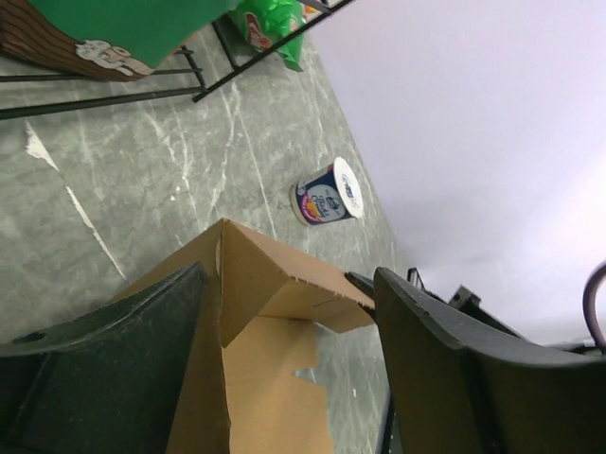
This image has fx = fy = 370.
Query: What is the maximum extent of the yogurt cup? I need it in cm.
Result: 8.5 centimeters
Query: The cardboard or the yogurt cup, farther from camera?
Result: The yogurt cup
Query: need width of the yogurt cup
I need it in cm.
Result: 5.7 centimeters
